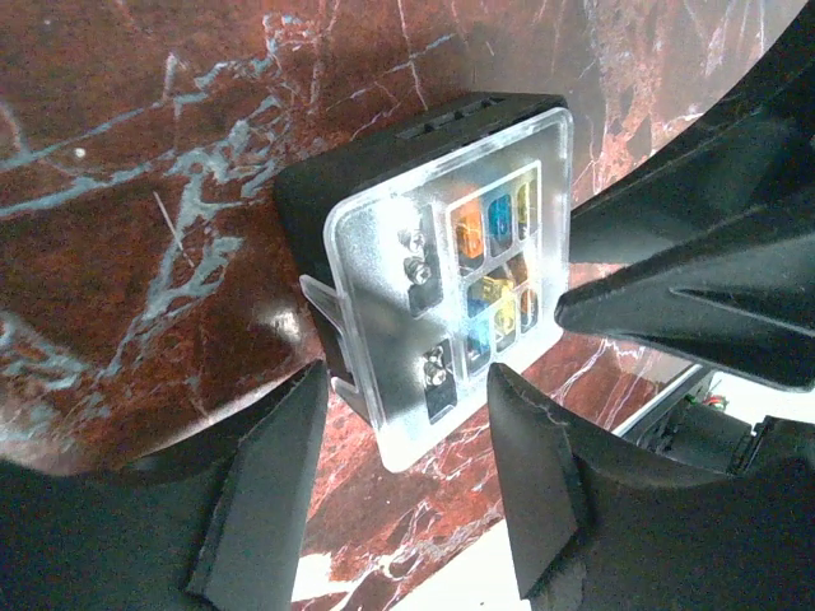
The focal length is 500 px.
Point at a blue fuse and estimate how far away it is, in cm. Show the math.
Position in the image: (499, 215)
Edges: (499, 197), (499, 251)
Size in the image = 251 - 197 = 54 px
Physical size: about 1.6 cm
Distance = focal length * physical size / size in the image = 500 * 1.6 / 54 = 14.8 cm
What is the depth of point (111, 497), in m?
0.048
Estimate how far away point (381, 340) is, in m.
0.126
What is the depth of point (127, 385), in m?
0.121
